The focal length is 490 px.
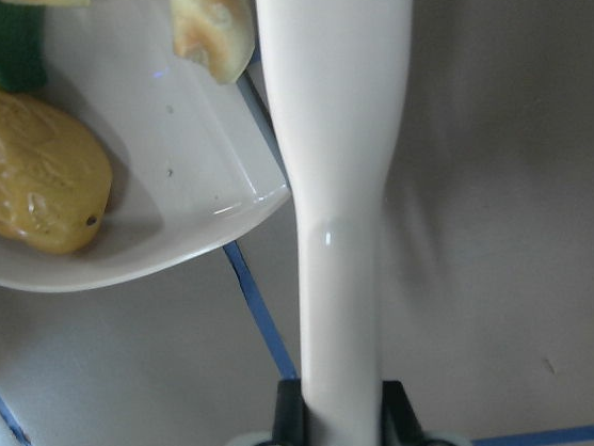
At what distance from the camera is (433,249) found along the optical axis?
0.236m

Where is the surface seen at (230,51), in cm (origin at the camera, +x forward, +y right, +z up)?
(20.4, -2.7, 7.1)

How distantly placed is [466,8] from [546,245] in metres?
0.109

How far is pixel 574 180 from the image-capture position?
0.208 m

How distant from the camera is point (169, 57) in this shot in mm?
233

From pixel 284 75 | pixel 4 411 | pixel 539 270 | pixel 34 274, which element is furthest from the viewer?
pixel 4 411

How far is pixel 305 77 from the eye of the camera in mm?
132

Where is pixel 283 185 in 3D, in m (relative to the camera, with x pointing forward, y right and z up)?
(0.242, -0.007, 0.019)

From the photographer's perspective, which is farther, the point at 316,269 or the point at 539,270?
the point at 539,270

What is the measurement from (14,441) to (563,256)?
410 millimetres

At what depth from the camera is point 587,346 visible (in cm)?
23.2

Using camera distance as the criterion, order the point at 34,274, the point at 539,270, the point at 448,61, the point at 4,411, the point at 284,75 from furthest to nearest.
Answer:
1. the point at 4,411
2. the point at 34,274
3. the point at 539,270
4. the point at 448,61
5. the point at 284,75

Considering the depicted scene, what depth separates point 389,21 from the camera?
0.130 m

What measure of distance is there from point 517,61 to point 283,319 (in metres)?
0.173

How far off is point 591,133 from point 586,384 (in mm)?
126

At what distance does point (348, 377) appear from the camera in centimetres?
13.6

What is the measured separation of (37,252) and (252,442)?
18.1cm

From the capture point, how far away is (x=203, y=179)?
0.253 m

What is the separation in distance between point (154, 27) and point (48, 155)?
0.077 metres

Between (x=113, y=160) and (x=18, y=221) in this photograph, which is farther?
(x=113, y=160)

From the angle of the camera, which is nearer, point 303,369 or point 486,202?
point 303,369

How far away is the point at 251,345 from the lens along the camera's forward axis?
0.288 m

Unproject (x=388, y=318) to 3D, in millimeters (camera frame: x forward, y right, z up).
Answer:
(257, 48, -50)
